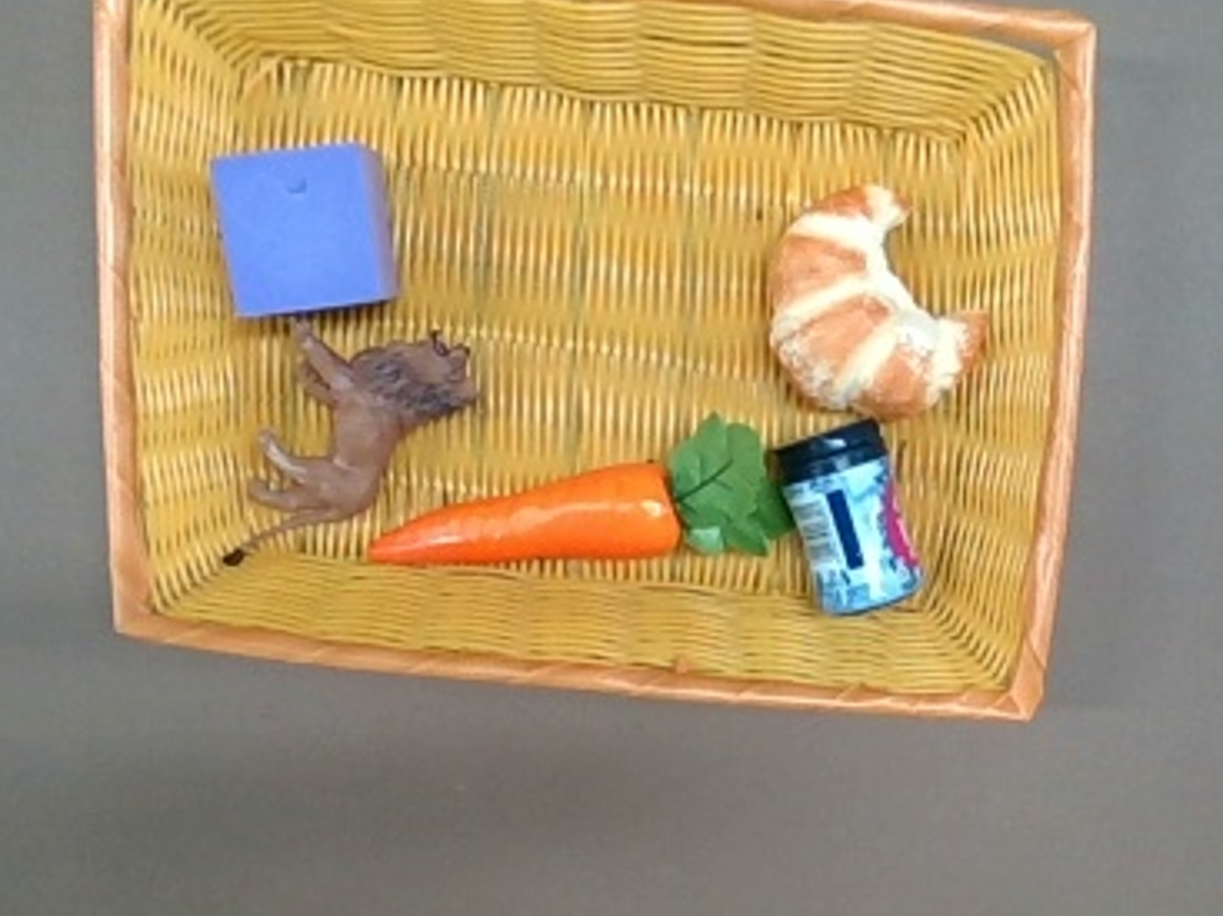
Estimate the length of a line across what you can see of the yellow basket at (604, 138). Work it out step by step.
Real span ≈ 39.2 cm
Opposite edges: (101, 283), (1077, 369)
Span in pixels = √((1077 − 101)² + (369 − 283)²) = 980 px
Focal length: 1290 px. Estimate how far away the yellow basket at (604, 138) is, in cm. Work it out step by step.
Depth = focal length × real span ÷ span in pixels = 1290 × 39.2 ÷ 980 = 51.6 cm
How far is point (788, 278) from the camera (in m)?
0.545
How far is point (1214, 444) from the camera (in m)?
0.588
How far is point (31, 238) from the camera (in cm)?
57.2
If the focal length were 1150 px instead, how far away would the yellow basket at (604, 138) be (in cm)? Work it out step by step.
Depth = focal length × real span ÷ span in pixels = 1150 × 39.2 ÷ 980 = 46.0 cm
